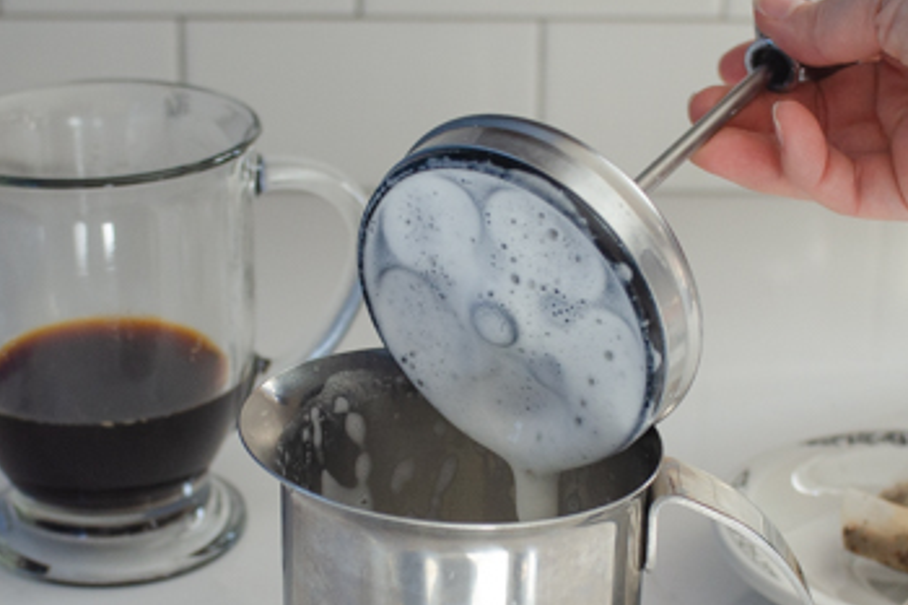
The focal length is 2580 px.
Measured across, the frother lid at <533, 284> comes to nine centimetres.
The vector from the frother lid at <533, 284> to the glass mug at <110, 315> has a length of twenty-one centimetres.
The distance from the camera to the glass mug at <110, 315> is eighty-one centimetres.
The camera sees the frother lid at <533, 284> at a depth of sixty-four centimetres.
